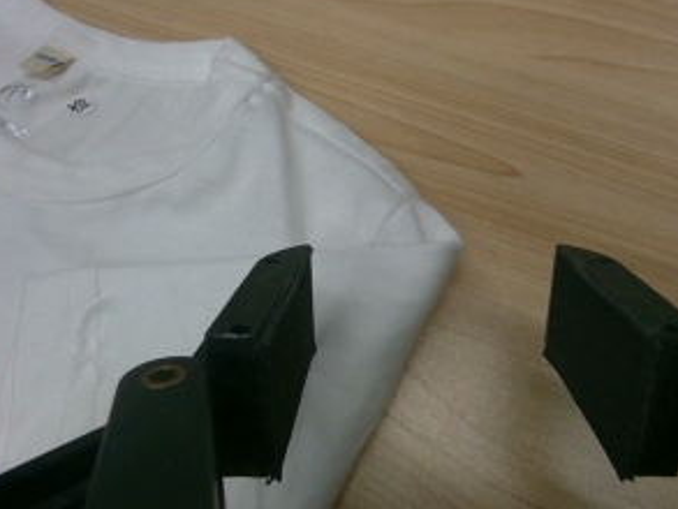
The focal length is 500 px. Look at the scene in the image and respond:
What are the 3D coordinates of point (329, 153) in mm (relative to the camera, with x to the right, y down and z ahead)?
(-2, -30, 151)

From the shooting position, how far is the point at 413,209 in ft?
0.453

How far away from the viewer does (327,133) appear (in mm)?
154

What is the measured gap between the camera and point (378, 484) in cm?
11.1

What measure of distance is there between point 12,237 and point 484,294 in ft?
0.436

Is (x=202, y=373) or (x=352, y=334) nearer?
(x=202, y=373)

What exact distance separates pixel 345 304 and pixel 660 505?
8.0 cm

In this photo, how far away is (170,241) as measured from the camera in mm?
145

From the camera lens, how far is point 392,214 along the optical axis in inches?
5.44

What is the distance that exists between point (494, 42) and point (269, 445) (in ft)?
0.481

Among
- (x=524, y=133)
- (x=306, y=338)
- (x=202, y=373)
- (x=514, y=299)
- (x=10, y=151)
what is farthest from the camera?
(x=10, y=151)

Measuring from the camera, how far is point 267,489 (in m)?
0.103

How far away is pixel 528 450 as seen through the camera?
0.109 meters

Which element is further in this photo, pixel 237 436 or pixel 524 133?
pixel 524 133

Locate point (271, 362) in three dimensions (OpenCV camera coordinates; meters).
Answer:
(-0.009, 0.015, 0.071)

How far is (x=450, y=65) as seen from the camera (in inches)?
6.32

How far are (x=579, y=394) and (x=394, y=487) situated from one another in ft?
0.160

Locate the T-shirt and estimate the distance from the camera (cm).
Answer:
[133,239], 14.7 cm
